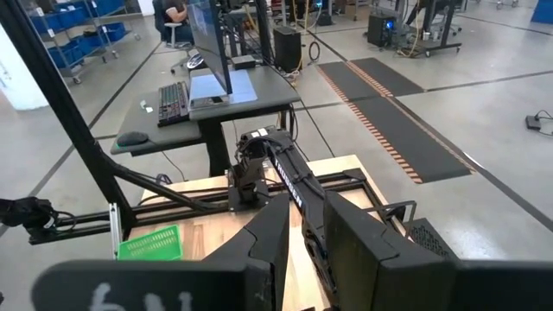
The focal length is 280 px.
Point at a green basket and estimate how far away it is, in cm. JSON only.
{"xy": [158, 246], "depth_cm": 75.6}
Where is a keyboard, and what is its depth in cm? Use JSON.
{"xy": [174, 95], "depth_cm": 144.3}
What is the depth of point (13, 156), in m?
2.951
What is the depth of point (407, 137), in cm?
263.6
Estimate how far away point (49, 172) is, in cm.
265.7
